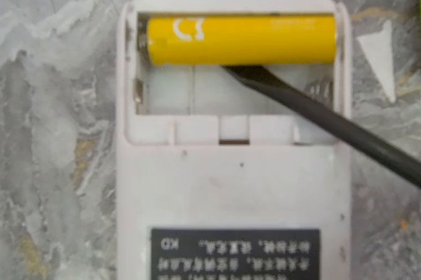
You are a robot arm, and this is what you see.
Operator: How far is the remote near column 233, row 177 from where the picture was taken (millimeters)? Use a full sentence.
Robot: Measured from the camera, the remote near column 233, row 177 is 81 millimeters away.
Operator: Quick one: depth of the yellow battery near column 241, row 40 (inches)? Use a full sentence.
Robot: The estimated depth of the yellow battery near column 241, row 40 from the camera is 3 inches.
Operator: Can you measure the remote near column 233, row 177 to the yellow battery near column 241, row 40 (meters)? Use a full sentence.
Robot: The segment joining the remote near column 233, row 177 and the yellow battery near column 241, row 40 has a length of 0.03 meters.
